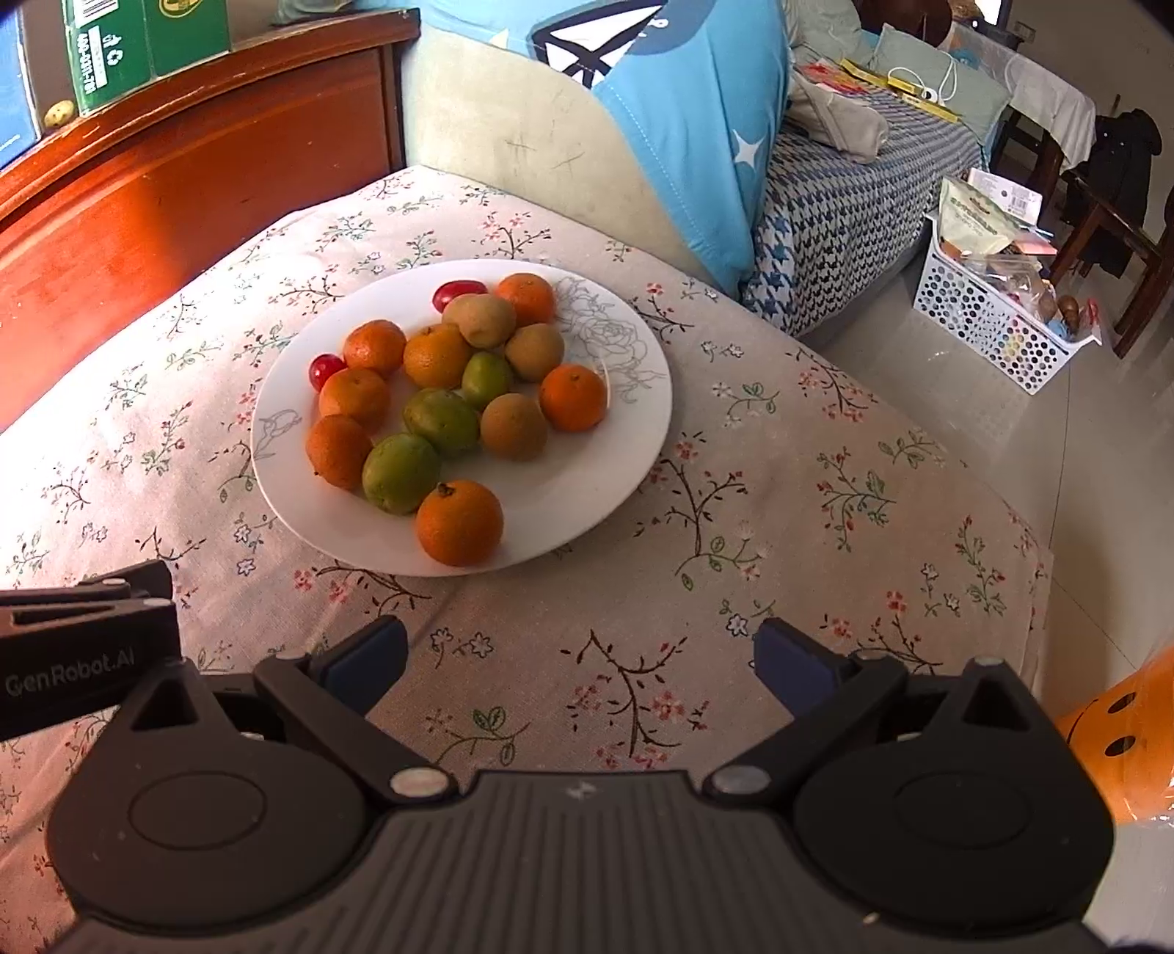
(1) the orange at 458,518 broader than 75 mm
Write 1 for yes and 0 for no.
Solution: 0
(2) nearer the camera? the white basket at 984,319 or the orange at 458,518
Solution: The orange.
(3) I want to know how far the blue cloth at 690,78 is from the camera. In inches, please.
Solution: 9.0 in.
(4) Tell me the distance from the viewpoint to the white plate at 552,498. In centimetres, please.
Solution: 22.0 cm.
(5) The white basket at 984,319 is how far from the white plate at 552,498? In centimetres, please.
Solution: 108.8 cm.
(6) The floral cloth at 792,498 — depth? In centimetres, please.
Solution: 23.7 cm.
